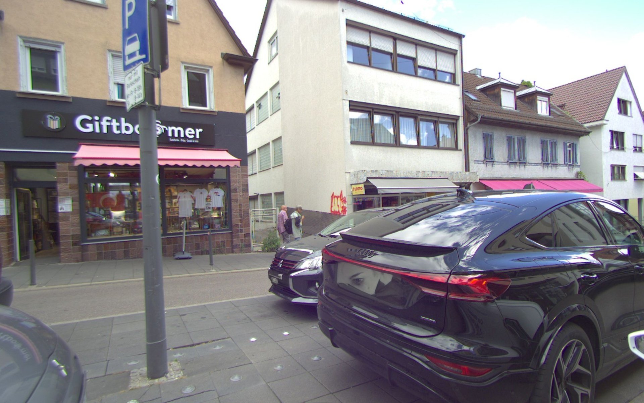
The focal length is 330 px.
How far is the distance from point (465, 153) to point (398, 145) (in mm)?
5066

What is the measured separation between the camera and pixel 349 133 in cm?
1506

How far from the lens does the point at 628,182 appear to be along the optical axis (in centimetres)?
2868

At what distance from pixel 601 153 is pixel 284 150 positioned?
25.2 m

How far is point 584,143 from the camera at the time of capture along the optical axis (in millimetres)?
26726

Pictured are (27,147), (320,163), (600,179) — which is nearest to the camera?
(27,147)

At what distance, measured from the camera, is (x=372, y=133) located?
1543cm

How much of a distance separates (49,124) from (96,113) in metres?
1.15

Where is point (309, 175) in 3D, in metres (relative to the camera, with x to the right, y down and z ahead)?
(-0.79, -1.41, 17.11)

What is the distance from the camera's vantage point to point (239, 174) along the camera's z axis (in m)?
11.8

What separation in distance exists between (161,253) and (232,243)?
2.26m

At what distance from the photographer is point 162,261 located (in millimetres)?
9506

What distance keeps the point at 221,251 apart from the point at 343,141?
22.0 feet

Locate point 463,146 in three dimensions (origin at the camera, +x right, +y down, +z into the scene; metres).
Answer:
(7.55, -2.99, 18.00)

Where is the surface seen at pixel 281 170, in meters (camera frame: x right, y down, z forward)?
(-2.63, -2.01, 20.37)

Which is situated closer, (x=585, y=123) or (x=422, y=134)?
(x=422, y=134)

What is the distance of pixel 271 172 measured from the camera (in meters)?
22.8

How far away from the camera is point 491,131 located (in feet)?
64.5

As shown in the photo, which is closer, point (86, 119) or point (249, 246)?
point (86, 119)

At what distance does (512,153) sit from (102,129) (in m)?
21.4

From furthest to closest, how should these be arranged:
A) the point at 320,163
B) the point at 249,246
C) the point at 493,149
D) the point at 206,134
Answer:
the point at 493,149 → the point at 320,163 → the point at 249,246 → the point at 206,134

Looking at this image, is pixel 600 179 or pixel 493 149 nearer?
pixel 493 149

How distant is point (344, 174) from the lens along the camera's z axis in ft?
47.2
